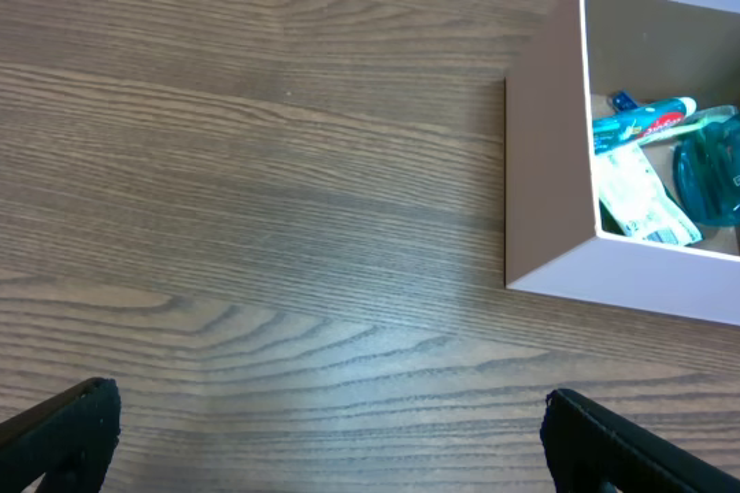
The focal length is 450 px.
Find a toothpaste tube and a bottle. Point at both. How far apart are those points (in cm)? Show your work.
Toothpaste tube: pixel (633, 123), depth ≈ 30.5 cm
Bottle: pixel (721, 151), depth ≈ 31.5 cm
Gap across the image ≈ 7.2 cm
Depth gap = 31.5 − 30.5 = 1.0 cm
Total distance = √(gap across the image² + depth gap²) = √(7.2² + 1.0²) = 7.3 cm
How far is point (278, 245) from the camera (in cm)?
30.7
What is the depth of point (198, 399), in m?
0.271
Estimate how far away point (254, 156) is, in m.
0.329
